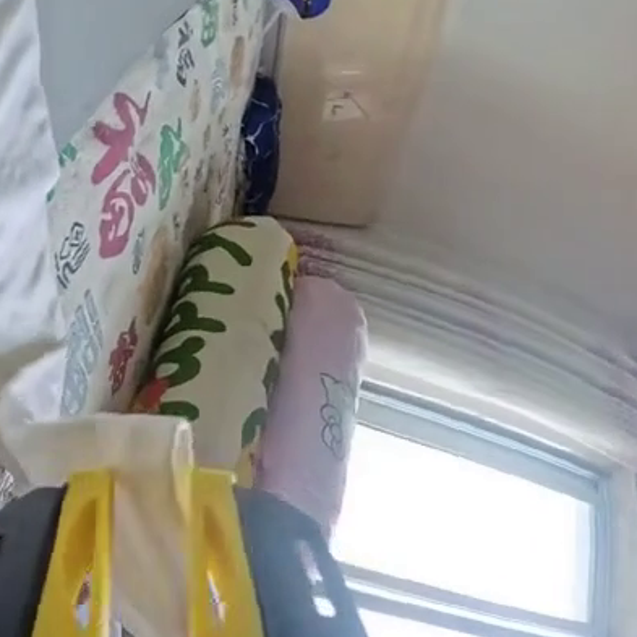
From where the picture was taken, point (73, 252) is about two feet away.
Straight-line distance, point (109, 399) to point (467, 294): seven feet.
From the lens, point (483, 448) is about eight feet away.
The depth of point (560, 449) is eight feet.
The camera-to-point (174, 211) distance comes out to four feet.
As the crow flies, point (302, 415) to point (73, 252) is three feet.
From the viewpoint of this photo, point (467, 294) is eight feet away.
